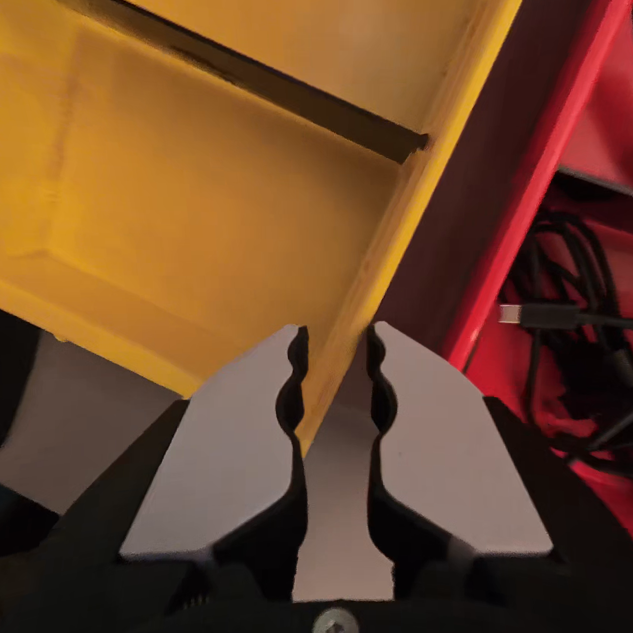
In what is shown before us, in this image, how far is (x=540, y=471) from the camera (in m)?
0.072

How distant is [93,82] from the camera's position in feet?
0.772

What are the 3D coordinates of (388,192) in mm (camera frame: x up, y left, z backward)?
(61, -38, -206)

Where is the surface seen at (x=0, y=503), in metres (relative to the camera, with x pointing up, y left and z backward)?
(-0.223, 0.367, -0.481)

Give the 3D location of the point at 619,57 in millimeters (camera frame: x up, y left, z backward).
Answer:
(116, -139, -185)

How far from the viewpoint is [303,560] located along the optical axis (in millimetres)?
277

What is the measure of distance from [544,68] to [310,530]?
11.73 inches

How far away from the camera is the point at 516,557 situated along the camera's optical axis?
0.189ft

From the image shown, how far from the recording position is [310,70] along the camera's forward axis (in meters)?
0.207

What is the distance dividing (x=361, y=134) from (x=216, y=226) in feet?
0.327

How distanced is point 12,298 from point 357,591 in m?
0.284

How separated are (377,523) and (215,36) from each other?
9.25 inches

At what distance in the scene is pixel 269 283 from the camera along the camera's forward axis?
23.1cm

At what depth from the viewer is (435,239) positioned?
217mm

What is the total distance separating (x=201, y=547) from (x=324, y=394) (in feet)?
0.300

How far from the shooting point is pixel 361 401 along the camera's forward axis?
244 millimetres

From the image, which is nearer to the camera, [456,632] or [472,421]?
[456,632]

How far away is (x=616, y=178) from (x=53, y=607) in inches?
9.94

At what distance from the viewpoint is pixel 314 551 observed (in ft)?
0.897
